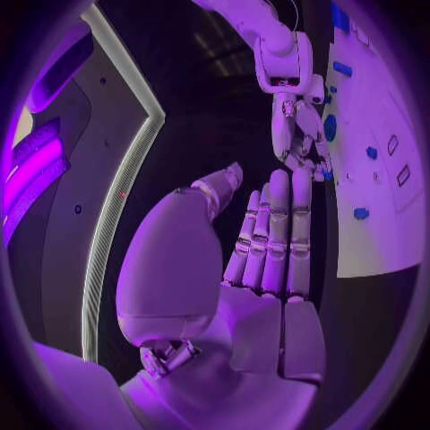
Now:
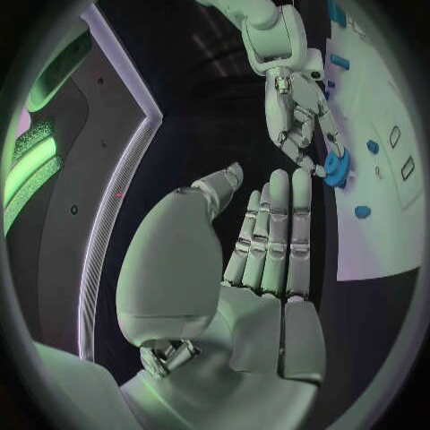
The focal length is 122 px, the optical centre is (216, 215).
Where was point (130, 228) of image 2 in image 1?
[133, 228]
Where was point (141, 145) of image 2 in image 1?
[144, 145]
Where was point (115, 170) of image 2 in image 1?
[117, 170]
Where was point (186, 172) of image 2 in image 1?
[187, 172]
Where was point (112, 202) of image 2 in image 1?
[116, 202]
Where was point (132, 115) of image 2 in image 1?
[134, 114]
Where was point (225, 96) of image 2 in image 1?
[227, 96]
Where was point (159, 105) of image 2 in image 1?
[162, 104]
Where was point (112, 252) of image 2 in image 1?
[115, 251]
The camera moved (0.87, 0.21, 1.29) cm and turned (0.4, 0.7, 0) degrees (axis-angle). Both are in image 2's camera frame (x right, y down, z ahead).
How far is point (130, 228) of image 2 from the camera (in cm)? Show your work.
Match in image 1: (133, 228)
Lens distortion: too large to triangulate
Depth ≈ 90.1 cm
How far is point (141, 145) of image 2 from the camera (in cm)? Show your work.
Match in image 1: (144, 145)
Lens distortion: too large to triangulate
Depth ≈ 119.7 cm
